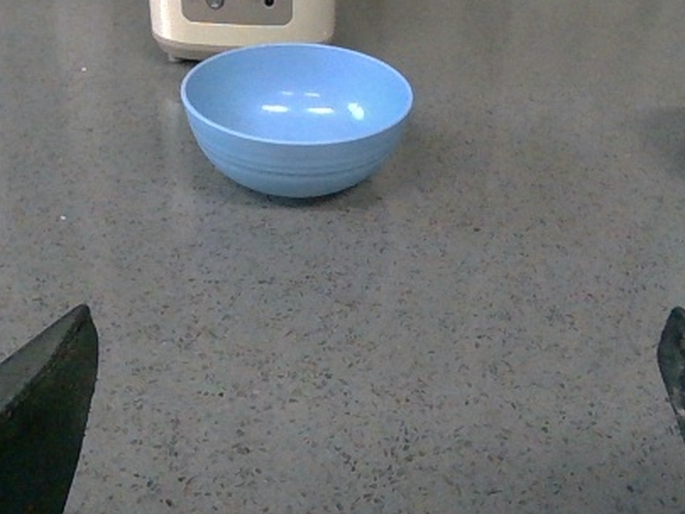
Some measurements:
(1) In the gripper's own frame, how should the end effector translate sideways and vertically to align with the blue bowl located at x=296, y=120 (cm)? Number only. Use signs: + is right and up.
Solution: [-1.6, -11.6]
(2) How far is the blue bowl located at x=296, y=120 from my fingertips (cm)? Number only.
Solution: 35.5
